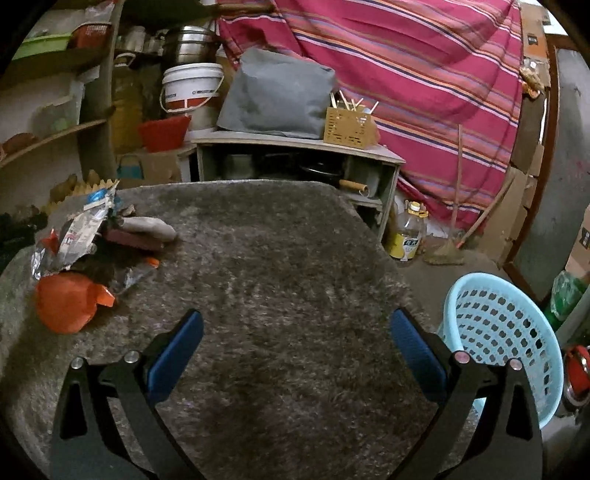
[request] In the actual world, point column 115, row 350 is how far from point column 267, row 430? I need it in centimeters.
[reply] 14.9cm
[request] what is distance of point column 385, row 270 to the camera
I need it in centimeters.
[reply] 26.1cm
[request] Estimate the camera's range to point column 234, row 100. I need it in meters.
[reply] 0.821m
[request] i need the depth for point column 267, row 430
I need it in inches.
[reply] 4.5in
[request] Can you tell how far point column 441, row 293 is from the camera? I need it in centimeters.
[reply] 95.4cm
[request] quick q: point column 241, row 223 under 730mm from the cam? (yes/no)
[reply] Yes
